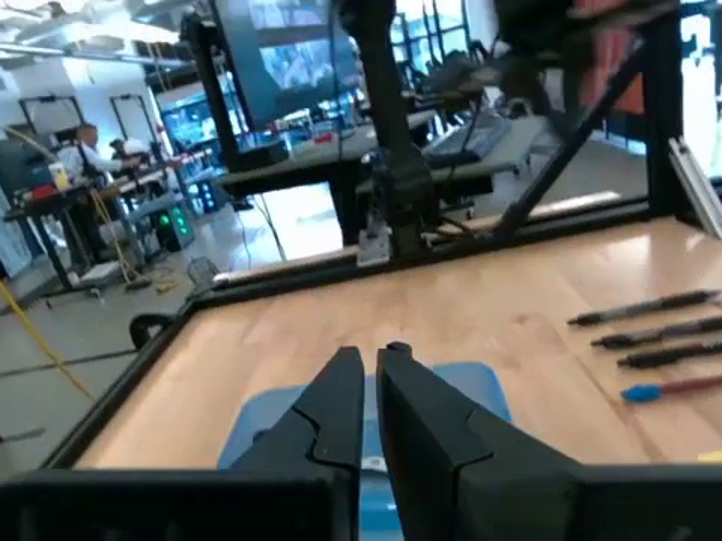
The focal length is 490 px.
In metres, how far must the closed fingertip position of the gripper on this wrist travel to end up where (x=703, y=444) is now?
0.338

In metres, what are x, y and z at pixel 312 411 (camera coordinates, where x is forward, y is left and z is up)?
(0.073, 0.008, -0.021)

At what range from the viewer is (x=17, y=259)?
13.457ft

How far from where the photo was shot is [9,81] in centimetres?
430.7

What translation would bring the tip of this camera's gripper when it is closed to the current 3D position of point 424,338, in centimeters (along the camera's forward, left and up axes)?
(44.3, -7.0, -5.6)

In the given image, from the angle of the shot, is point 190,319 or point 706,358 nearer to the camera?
point 706,358

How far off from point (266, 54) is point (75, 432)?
999mm

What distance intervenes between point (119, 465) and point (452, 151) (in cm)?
84.2

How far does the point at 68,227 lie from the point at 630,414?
4415mm

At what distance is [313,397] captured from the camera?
0.078 m

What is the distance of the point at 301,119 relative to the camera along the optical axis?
1.371 m

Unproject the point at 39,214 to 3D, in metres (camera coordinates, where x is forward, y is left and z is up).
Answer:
(3.592, 2.524, 0.445)

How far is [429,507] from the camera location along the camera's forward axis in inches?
2.82

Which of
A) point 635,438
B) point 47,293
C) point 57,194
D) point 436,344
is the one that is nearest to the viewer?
point 635,438

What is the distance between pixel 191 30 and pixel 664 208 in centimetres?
101.8

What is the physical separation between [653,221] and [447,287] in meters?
0.308

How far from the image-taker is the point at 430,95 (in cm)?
41.3

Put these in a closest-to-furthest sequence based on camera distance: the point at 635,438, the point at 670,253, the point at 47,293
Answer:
the point at 635,438 → the point at 670,253 → the point at 47,293

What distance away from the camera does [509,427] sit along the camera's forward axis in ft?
0.228

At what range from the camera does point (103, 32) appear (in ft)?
14.739

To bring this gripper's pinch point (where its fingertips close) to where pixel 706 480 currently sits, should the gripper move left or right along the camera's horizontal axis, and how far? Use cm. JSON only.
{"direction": "right", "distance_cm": 2.4}

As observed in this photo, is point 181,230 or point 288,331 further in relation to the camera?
point 181,230

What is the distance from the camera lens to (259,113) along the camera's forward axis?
1180 millimetres

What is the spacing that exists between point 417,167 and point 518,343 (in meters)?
0.313

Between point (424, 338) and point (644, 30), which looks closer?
point (424, 338)

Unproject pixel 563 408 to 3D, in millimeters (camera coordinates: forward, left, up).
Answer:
(401, -160, -110)

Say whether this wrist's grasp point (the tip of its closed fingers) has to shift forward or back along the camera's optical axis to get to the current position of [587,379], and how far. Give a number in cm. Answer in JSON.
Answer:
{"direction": "forward", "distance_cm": 31.8}
